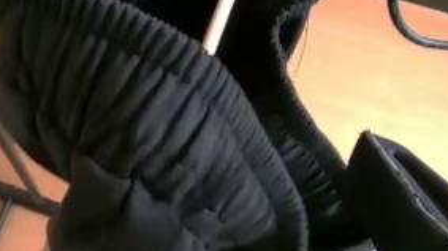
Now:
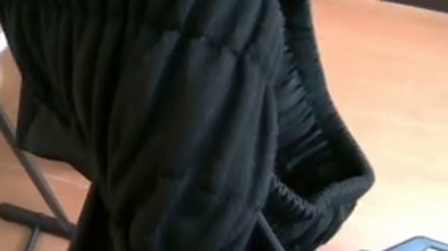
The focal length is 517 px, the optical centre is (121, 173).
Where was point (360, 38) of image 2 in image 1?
[340, 27]
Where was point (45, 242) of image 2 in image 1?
[17, 214]
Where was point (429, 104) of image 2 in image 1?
[402, 98]
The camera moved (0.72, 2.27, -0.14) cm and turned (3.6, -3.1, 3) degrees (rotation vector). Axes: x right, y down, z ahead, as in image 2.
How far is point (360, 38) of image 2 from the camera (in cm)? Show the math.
In image 1: (340, 27)
Lens distortion: small
Without the rotation = (340, 27) rotated by (-3.6, 3.1, -3) degrees = (363, 46)
Shift in y = 46 − 38 = 8 px, too small to triangulate
Depth by eye ≈ 150.7 cm
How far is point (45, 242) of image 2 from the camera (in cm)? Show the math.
In image 1: (17, 214)
Lens distortion: small
Without the rotation = (17, 214) rotated by (-3.6, 3.1, -3) degrees = (48, 251)
Shift in y = 251 − 242 = 9 px, too small to triangulate
Depth by eye ≈ 132.5 cm
